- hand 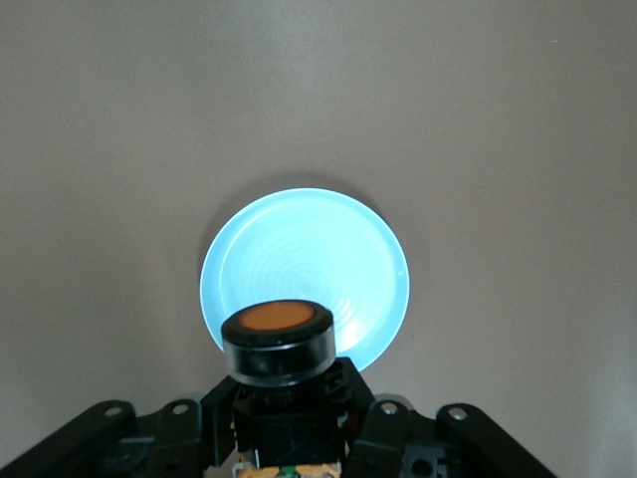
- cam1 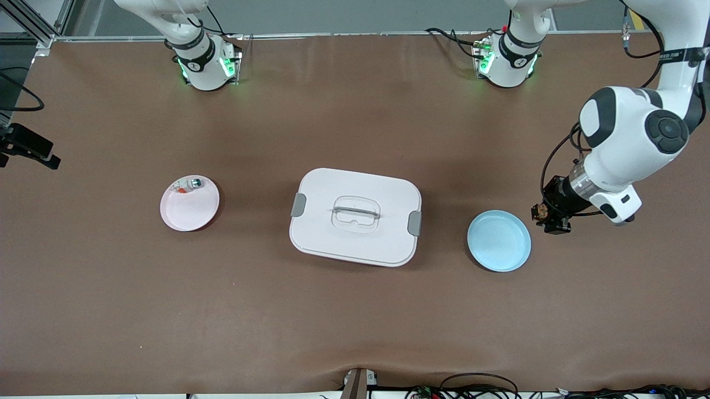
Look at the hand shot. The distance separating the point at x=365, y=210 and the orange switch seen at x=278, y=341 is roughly 9.4 inches.
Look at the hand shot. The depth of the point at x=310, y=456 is 4.4 inches.
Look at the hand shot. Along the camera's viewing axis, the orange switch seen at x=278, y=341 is 4.3 inches out.
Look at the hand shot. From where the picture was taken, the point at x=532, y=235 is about 14.7 inches away.
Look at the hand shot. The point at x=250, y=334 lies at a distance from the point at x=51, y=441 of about 2.1 inches.
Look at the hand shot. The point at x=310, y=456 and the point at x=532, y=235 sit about 13.4 inches from each other.
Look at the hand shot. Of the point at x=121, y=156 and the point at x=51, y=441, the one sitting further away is the point at x=121, y=156.
